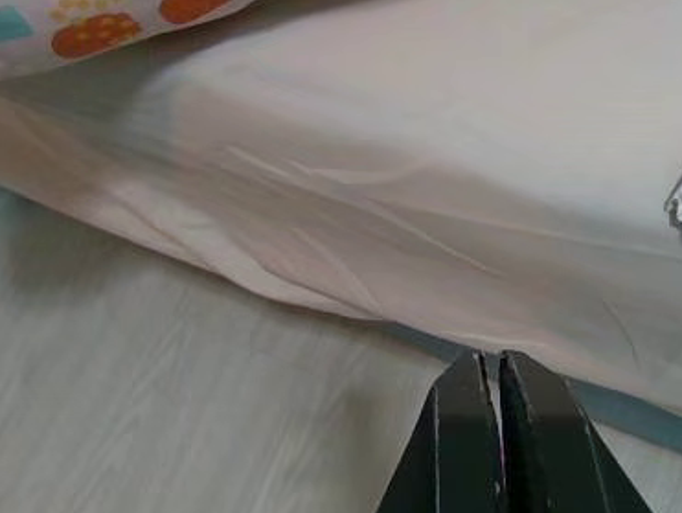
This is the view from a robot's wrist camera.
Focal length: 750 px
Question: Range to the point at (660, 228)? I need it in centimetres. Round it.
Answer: 29 cm.

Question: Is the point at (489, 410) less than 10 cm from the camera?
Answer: Yes.

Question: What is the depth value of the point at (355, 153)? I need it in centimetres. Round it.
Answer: 35 cm.

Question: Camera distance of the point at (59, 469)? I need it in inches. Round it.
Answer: 30 in.

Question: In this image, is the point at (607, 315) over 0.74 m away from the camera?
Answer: No.

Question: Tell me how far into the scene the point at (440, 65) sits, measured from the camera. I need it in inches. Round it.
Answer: 13 in.

